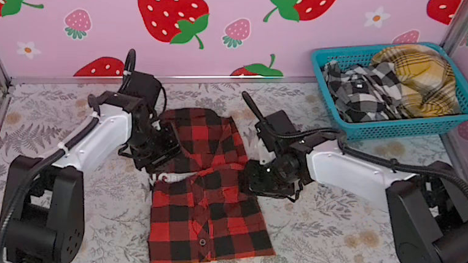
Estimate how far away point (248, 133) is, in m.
1.120
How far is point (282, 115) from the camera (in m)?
0.814
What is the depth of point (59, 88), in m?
1.216
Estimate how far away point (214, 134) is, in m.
1.082
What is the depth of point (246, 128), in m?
1.131
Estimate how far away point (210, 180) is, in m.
0.979
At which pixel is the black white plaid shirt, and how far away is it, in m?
(372, 93), 1.075 m
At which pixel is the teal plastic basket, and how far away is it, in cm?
(377, 90), 108.2 cm
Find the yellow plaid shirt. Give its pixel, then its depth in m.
(428, 85), 1.085 m
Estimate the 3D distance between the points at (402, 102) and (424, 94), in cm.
5.9
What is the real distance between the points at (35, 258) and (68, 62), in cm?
74.2
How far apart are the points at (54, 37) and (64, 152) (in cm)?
66.8
